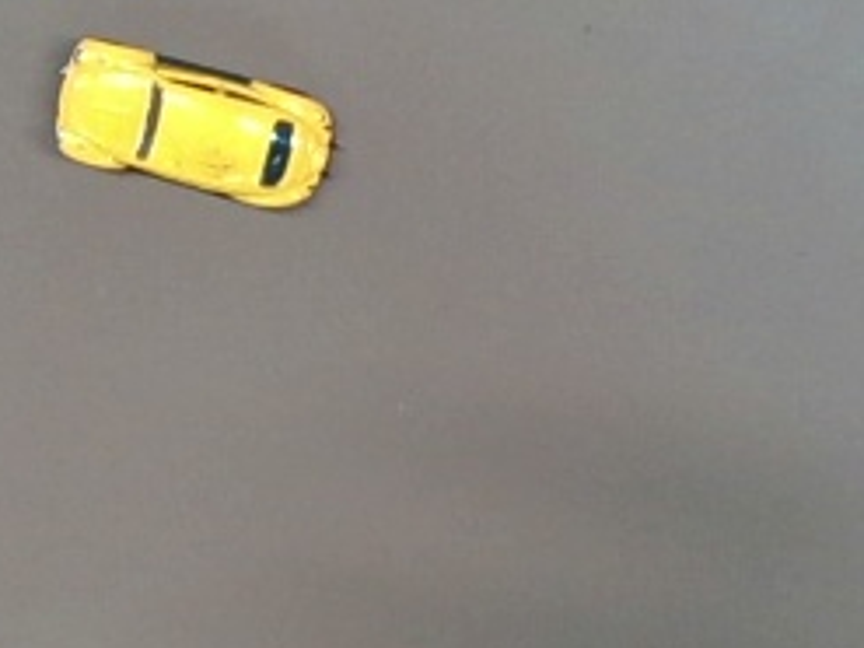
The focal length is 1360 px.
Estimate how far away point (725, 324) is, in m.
0.56
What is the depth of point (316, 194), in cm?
54.9
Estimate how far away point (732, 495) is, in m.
0.58
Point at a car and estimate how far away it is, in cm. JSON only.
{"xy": [190, 124], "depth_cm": 50.8}
